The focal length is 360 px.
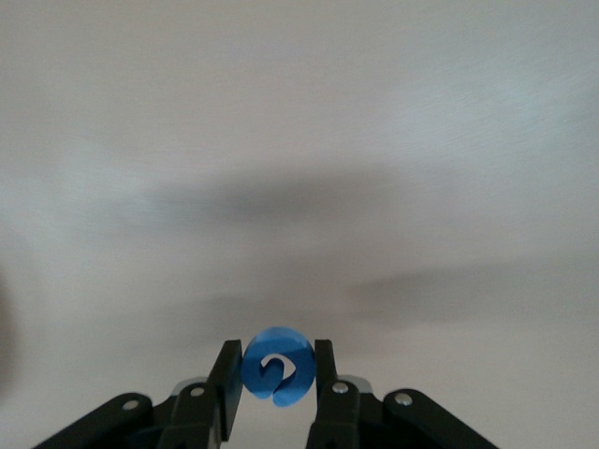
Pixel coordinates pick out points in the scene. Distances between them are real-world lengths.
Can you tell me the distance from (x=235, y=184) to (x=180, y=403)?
0.435ft

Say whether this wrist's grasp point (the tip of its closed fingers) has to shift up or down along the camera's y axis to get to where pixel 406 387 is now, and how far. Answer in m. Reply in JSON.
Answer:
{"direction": "down", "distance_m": 0.038}

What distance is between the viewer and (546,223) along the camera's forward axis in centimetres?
19.1

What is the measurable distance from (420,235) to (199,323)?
14.9cm

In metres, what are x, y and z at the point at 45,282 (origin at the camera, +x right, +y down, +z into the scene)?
(-0.181, 0.040, 0.253)

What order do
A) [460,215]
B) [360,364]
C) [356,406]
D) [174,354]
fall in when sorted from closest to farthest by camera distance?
[356,406] < [460,215] < [360,364] < [174,354]

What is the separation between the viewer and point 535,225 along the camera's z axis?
0.628 ft

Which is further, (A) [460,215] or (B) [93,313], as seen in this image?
(B) [93,313]

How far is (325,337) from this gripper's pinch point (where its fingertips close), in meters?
0.064

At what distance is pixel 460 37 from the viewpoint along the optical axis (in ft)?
0.598

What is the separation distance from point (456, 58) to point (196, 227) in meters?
0.174

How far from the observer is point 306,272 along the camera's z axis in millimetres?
217

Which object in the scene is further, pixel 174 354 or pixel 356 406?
pixel 174 354

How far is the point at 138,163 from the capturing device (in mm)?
225

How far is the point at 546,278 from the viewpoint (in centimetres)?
19.5

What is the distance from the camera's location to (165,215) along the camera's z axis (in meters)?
0.228

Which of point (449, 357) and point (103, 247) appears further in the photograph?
point (103, 247)

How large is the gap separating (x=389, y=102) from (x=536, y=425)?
204 mm

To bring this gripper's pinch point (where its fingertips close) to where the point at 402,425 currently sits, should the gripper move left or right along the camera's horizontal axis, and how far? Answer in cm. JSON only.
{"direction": "right", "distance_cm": 3.9}

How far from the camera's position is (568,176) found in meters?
0.185

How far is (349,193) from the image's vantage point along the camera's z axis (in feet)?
0.673

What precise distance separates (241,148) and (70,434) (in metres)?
0.157

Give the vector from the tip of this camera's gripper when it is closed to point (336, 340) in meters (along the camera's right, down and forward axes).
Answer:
(0.032, 0.011, 0.057)

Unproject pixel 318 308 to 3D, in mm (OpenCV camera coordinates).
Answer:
(10, 50, 220)

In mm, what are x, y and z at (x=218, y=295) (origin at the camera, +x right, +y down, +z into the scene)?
(-53, 44, 230)

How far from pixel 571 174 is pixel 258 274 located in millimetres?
179

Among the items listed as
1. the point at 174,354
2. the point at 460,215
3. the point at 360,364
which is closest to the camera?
the point at 460,215
